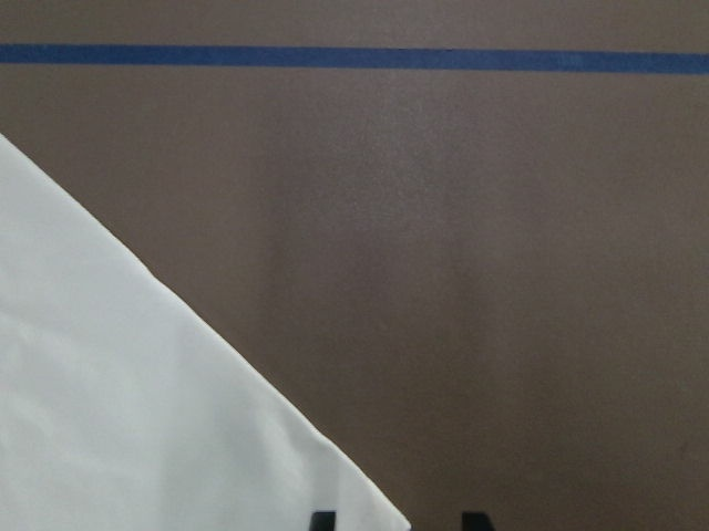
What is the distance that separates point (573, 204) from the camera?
0.197 meters

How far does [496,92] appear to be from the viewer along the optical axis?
0.212 metres

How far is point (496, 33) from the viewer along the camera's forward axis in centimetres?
22.0

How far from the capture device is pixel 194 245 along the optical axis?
0.652ft

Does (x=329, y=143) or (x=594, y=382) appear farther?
(x=329, y=143)

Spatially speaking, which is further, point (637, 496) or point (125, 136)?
point (125, 136)

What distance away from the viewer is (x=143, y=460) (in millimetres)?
175

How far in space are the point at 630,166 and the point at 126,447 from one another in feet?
0.702

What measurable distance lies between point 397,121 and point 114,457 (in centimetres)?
16.4

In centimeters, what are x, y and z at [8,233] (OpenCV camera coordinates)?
(-13.8, -1.2, 20.2)

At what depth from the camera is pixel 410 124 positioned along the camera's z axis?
20.9cm

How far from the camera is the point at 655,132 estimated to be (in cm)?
20.4

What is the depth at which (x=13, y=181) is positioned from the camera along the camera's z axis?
20.9cm

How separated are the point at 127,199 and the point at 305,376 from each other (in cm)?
10.1

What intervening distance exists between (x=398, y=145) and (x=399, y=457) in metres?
0.119

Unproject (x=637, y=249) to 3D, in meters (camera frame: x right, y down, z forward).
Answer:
(0.105, -0.005, 0.191)

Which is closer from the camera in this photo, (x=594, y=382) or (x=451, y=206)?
(x=594, y=382)

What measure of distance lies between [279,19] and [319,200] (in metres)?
0.090

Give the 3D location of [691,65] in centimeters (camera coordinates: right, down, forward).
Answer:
(13.9, -8.2, 21.1)

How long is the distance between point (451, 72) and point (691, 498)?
0.588 ft

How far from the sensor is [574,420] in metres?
0.175
